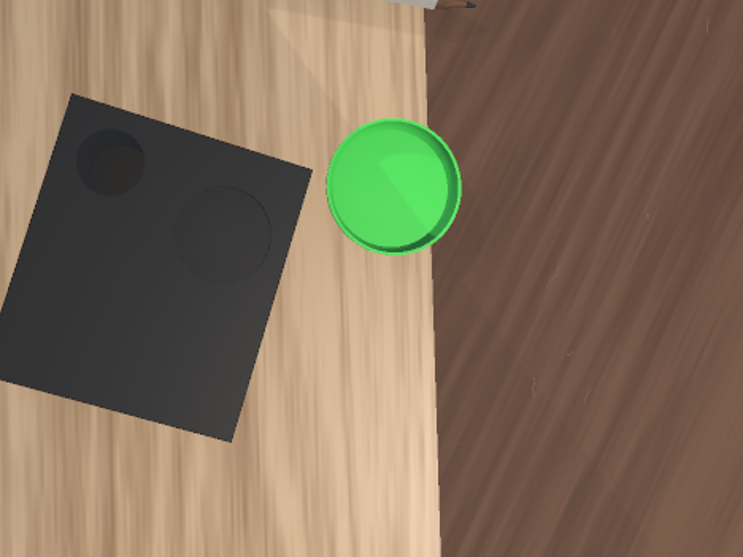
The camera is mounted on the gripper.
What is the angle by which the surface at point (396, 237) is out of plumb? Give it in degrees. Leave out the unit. 89
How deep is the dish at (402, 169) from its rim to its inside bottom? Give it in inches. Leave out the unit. 0.3
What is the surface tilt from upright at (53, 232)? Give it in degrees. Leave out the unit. 90
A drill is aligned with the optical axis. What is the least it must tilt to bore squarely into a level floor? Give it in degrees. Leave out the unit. 12
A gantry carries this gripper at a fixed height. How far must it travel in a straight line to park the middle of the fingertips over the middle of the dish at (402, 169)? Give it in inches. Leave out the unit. 4.2
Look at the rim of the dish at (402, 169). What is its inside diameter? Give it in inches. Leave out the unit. 2.3
